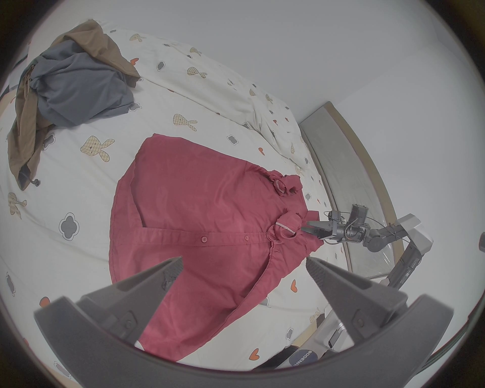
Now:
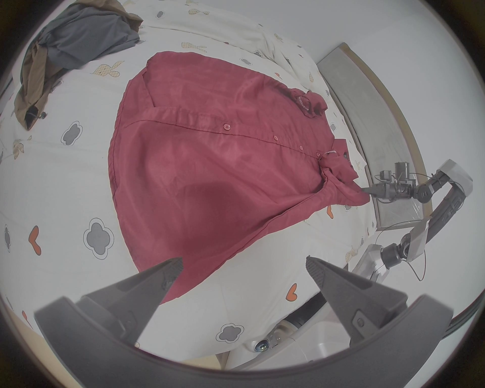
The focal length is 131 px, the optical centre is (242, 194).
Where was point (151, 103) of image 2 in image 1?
[140, 220]
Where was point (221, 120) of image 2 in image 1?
[200, 233]
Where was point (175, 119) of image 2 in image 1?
[161, 240]
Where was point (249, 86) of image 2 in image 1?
[230, 181]
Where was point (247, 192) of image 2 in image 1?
[217, 294]
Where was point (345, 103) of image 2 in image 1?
[324, 163]
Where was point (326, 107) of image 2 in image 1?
[301, 187]
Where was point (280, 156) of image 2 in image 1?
[248, 255]
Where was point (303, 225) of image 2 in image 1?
[265, 306]
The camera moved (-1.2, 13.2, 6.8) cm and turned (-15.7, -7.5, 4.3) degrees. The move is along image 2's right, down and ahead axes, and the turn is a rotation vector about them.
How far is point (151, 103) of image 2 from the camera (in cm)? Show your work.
In image 1: (140, 220)
Lens distortion: too large to triangulate
Depth ≈ 14.2 cm
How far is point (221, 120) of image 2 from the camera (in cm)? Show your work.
In image 1: (200, 233)
Lens distortion: too large to triangulate
Depth ≈ 19.5 cm
